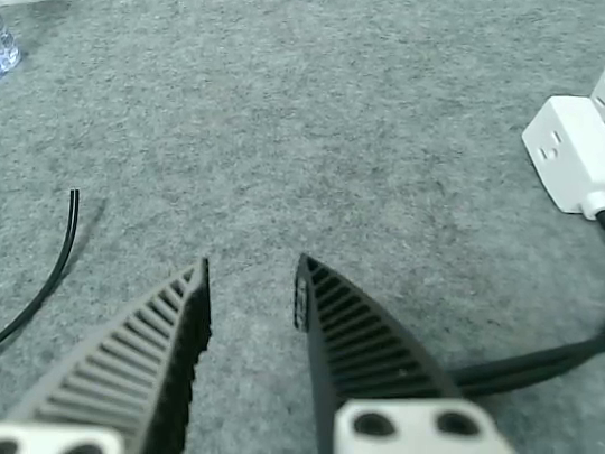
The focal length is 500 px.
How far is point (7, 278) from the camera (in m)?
0.242
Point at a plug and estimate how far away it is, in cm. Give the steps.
Location: (574, 151)
Edge pixels: (546, 102), (604, 210)
Size in the image = √((604 - 546)² + (210 - 102)²) = 123 px
Actual size ≈ 5.6 cm
Depth = focal length · actual size / size in the image = 500 · 5.6 / 123 = 22.8 cm
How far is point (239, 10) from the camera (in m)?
0.393
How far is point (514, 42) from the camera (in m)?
0.324
